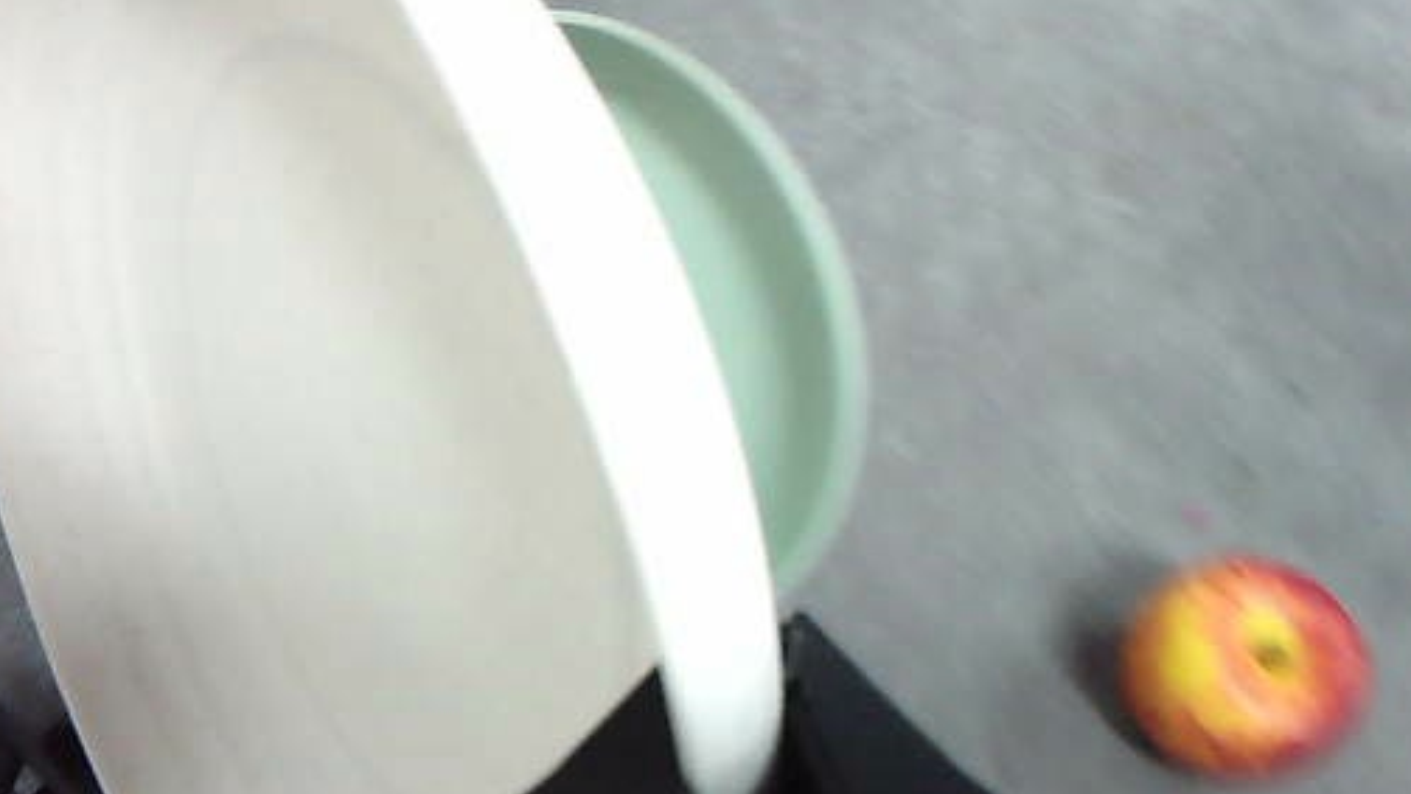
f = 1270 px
- need width of the apple located at (1246, 671)
Use cm. Just the number.
= 7.8
- How far away from the viewer does the plate located at (741, 209) sit, in cm? Just the number.
= 36.2
